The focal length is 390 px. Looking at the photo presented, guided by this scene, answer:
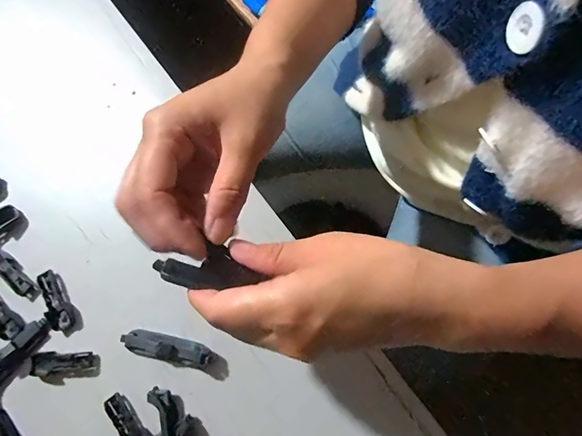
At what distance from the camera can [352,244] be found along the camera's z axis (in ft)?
0.650

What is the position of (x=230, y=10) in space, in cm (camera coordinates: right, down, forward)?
(-12.9, -44.2, 81.9)

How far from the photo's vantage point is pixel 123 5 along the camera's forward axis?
72.0 cm

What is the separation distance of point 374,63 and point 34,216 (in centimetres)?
34.0

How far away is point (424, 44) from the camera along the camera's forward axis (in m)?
0.242

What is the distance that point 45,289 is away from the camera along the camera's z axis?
0.316m

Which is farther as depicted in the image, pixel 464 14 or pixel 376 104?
pixel 376 104

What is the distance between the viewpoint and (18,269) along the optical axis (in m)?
0.323

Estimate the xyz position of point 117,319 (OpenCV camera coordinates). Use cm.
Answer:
(-14.4, 8.4, 31.4)

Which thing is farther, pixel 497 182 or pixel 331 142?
pixel 331 142

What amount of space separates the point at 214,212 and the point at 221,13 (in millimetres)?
759

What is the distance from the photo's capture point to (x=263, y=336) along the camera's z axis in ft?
0.622

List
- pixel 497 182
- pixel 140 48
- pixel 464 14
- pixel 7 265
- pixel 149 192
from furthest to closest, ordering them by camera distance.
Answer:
pixel 140 48
pixel 7 265
pixel 497 182
pixel 464 14
pixel 149 192

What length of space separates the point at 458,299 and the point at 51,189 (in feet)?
1.122

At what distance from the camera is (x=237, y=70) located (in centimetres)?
21.7

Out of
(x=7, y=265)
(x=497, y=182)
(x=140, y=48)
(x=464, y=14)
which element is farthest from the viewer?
(x=140, y=48)

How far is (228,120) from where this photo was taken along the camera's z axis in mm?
197

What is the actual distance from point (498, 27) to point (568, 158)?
79 millimetres

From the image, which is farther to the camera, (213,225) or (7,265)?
(7,265)

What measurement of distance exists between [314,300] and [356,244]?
0.038 meters

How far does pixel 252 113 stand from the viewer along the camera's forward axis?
0.662ft

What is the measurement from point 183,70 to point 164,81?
50.9cm

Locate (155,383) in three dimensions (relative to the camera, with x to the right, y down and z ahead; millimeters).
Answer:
(-105, 128, 294)
